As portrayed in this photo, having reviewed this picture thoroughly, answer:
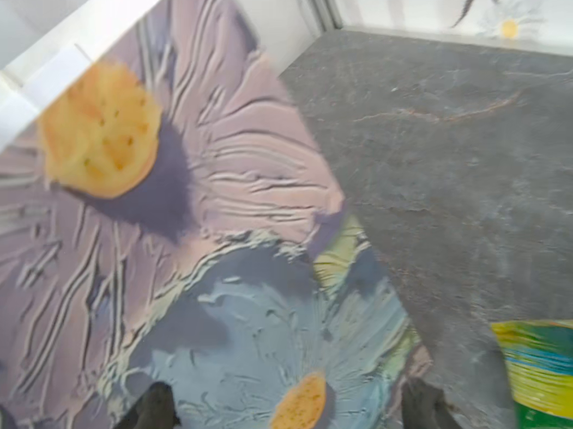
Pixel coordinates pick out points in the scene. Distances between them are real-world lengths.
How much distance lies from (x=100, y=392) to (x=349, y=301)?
0.11 metres

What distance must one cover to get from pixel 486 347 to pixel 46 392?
259mm

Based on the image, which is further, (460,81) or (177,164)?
(460,81)

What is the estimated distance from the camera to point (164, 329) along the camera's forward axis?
0.14 m

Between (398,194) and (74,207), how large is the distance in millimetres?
313

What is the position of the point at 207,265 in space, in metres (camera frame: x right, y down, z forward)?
(-0.028, 0.017, 0.136)

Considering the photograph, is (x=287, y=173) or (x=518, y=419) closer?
(x=287, y=173)

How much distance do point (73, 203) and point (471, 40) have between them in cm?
51.1

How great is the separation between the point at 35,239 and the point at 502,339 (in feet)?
0.85

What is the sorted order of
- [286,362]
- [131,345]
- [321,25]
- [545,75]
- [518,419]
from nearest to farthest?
[131,345], [286,362], [518,419], [545,75], [321,25]

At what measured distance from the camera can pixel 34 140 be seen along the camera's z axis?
95 millimetres

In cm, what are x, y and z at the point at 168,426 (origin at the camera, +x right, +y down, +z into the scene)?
(-2.9, 4.8, 9.3)

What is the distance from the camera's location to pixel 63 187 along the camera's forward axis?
0.10 metres

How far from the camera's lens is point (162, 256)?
0.12 meters

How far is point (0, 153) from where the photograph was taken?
93 mm

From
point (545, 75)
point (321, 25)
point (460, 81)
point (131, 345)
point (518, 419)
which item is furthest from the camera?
point (321, 25)

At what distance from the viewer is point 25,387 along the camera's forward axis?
116 mm

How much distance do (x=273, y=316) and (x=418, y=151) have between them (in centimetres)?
28.8

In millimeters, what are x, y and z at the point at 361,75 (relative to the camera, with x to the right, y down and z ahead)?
(105, -183, 510)

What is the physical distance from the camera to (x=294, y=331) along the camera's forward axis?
17.1 cm

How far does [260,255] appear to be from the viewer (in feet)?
0.48

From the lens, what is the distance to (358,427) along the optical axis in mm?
238

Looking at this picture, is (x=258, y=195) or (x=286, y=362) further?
(x=286, y=362)
